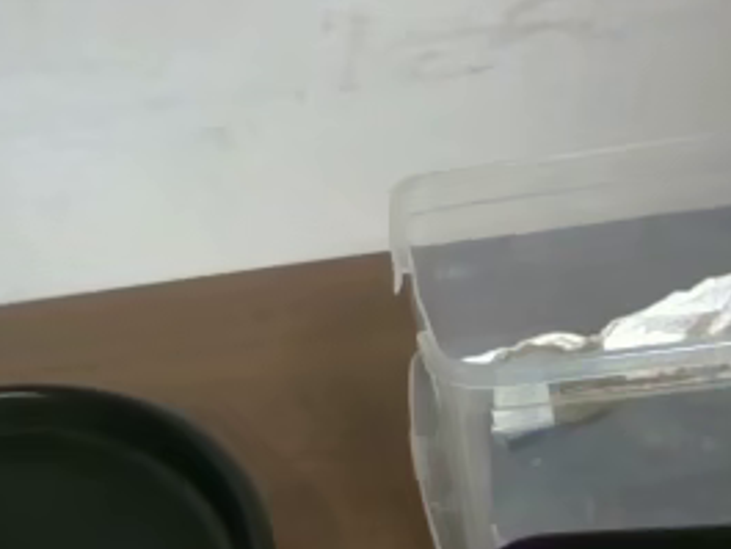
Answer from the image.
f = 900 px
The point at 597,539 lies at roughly 28.8 centimeters from the camera.
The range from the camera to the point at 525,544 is 28.7 centimeters.
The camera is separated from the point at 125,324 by 57.5 centimeters.
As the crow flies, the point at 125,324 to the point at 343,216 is 16.2 centimeters.
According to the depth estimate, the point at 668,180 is 44.3 centimeters from the camera.
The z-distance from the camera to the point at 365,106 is 58.1 centimeters.
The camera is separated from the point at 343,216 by 61.2 centimeters.
